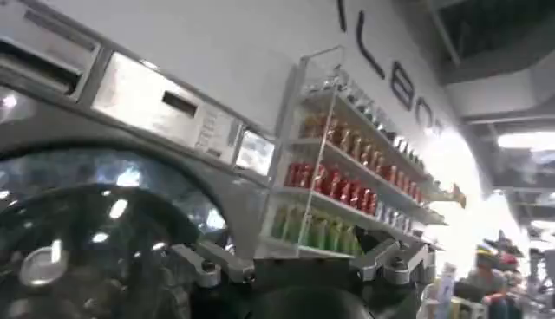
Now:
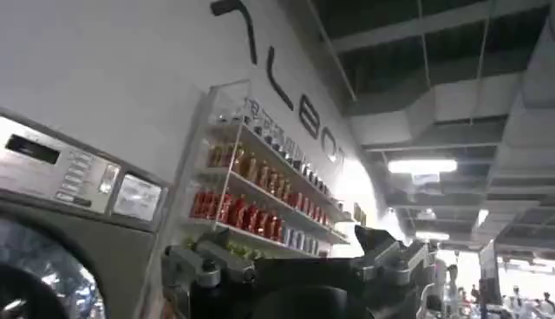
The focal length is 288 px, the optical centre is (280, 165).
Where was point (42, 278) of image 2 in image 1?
[188, 216]
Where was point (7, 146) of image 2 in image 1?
[162, 100]
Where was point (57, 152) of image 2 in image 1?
[195, 107]
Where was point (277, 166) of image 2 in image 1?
[370, 138]
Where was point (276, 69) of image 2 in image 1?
[366, 36]
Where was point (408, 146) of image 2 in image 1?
[528, 115]
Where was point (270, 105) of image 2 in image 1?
[361, 75]
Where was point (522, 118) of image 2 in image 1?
out of view
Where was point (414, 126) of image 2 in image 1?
[538, 90]
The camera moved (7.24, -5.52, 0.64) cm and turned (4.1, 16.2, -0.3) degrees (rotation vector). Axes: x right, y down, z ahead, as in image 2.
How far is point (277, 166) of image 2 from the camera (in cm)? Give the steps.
Same point in image 1: (370, 138)
Lens distortion: small
Without the rotation = (370, 138) rotated by (-4.1, -16.2, 0.3) degrees = (286, 160)
Parallax in x = 286 - 277 = 9 px, too small to triangulate
Depth ≈ 231.3 cm
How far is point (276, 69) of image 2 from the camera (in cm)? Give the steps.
Same point in image 1: (366, 36)
Lens distortion: small
Without the rotation = (366, 36) rotated by (-4.1, -16.2, 0.3) degrees = (282, 65)
Parallax in x = 282 - 276 = 6 px, too small to triangulate
Depth ≈ 293.0 cm
